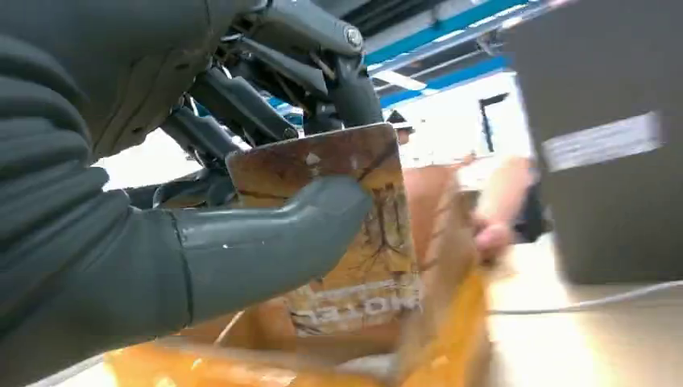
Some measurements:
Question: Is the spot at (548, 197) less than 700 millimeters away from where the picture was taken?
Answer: yep

